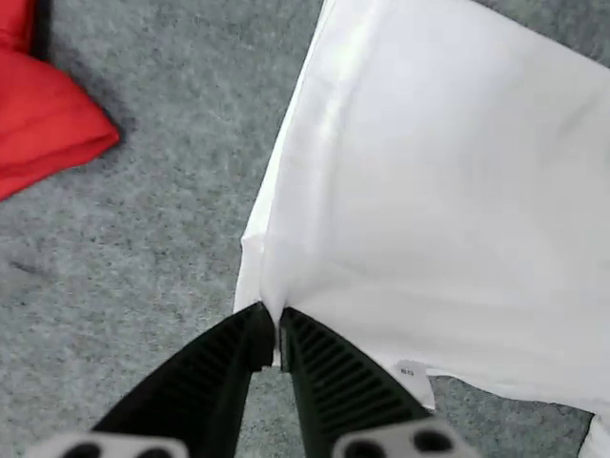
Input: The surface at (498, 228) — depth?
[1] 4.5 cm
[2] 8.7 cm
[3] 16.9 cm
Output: [3]
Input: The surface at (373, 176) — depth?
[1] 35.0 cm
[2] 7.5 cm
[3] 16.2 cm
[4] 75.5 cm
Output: [3]
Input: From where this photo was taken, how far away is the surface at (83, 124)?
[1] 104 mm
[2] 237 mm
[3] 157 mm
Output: [3]
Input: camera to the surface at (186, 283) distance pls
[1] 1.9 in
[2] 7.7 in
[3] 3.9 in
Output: [2]
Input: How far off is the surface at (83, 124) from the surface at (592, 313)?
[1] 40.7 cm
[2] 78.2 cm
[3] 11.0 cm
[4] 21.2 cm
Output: [4]
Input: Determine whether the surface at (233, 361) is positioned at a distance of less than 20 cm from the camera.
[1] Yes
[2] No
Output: [1]
